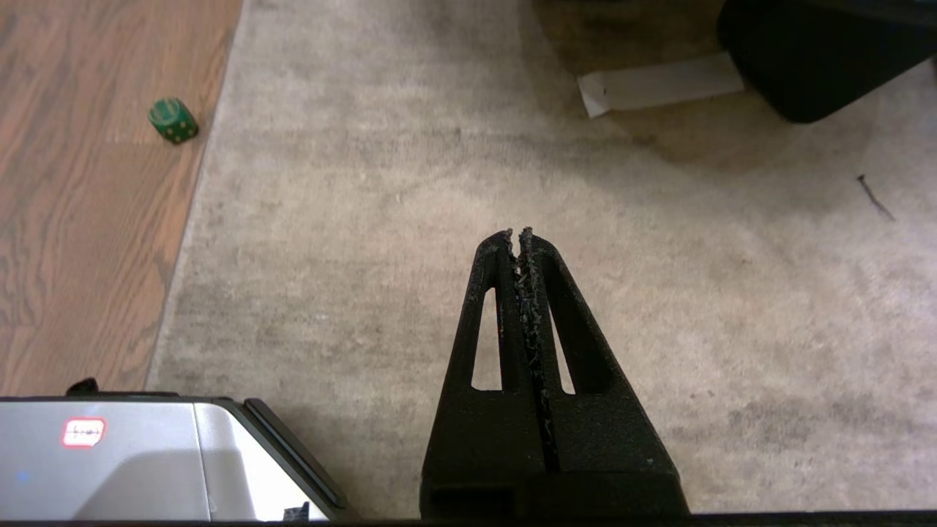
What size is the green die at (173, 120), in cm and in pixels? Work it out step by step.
Physical span ≈ 5.7 cm
Edge pixels: (158, 132), (188, 109)
Span in the image = √((188 - 158)² + (132 - 109)²) = 38 px
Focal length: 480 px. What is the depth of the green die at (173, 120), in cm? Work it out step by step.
Depth = focal length × physical span / span in the image = 480 × 5.7 / 38 = 72.0 cm
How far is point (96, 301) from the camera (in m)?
0.678
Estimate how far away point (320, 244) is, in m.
0.703
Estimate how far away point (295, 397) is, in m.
0.631
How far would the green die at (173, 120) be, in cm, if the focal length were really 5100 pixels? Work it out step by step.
Depth = focal length × physical span / span in the image = 5100 × 5.7 / 38 = 765.0 cm
